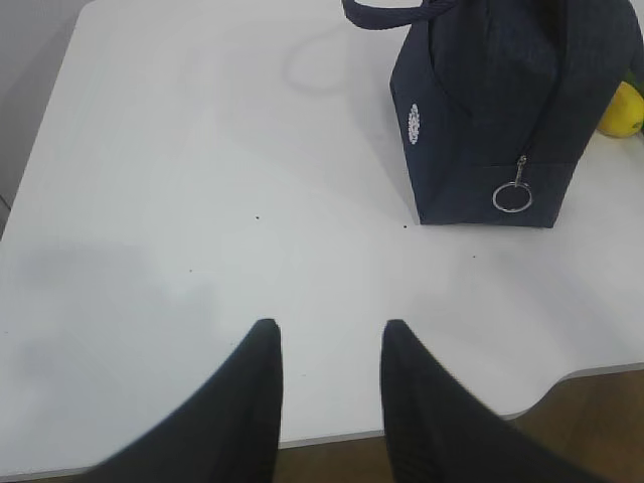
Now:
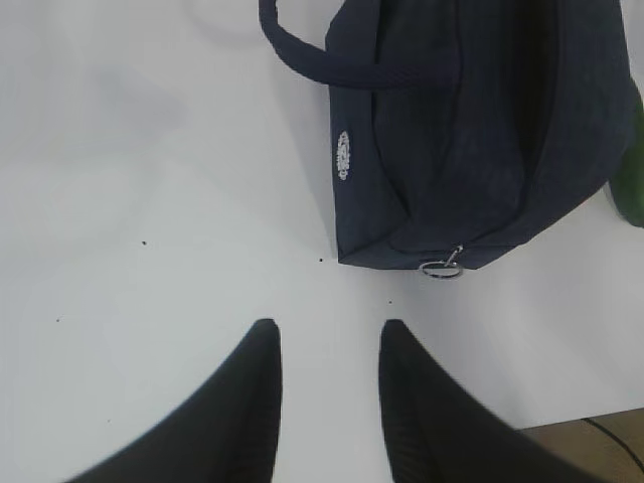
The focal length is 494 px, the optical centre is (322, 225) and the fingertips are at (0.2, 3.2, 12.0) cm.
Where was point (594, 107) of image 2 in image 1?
out of view
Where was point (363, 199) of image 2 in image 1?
[434, 138]
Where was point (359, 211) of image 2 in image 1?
[432, 152]
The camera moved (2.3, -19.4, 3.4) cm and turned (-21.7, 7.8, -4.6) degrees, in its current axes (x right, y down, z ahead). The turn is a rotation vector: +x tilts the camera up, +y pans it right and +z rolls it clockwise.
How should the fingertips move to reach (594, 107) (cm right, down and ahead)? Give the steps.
Same point in image 1: out of view, so can't triangulate
Depth by eye ≈ 23.3 cm
Right of the camera = (x − centre x) × depth ÷ focal length = (594 − 322) × 23.3 ÷ 494 = 12.8 cm
Down from the camera = (y − centre y) × depth ÷ focal length = (107 − 225) × 23.3 ÷ 494 = -5.6 cm
Offset = (right, down, depth) − fingertips = (12.8, -5.6, 23.3) − (0.2, 3.2, 12.0) = (12.6, -8.8, 11.3) cm
Between the fingers? no
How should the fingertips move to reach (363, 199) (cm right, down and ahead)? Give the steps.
Same point in image 1: (434, 138)
Lens distortion: small
With the camera's turn undone = (434, 138) rotated by (21.7, -7.8, 4.6) degrees = (391, -66)
Disparity in y = -66 − 199 = -265 px
Pixels from centre = -66 − 225 = -291 px
Depth = (focal length × move down − pixels from centre × move ahead) ÷ disparity = (494 × (-19.4) − (-291) × 3.4) ÷ (-265) = (-9583.6 − (-989.4)) ÷ (-265) = -8594.2 ÷ (-265) = 32.4 cm
Right of the camera = (x − centre x) × depth ÷ focal length = (363 − 322) × 32.4 ÷ 494 = 2.7 cm
Down from the camera = (y − centre y) × depth ÷ focal length = (199 − 225) × 32.4 ÷ 494 = -1.7 cm
Offset = (right, down, depth) − fingertips = (2.7, -1.7, 32.4) − (0.2, 3.2, 12.0) = (2.5, -4.9, 20.4) cm
Between the fingers? no
